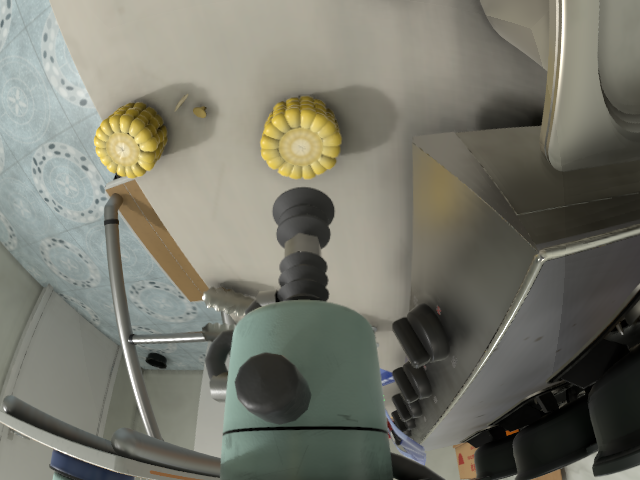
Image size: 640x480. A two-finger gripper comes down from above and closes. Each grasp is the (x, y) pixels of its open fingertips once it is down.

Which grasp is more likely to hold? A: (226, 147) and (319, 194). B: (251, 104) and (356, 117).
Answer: B

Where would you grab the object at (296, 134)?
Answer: [[245, 132], [356, 134]]

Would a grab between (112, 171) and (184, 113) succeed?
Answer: Yes

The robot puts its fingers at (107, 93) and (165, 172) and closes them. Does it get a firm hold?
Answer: Yes

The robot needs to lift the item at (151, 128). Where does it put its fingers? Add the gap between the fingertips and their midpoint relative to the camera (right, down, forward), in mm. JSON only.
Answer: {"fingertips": [[102, 101], [171, 168]], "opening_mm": 65, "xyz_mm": [-114, -65, 164]}

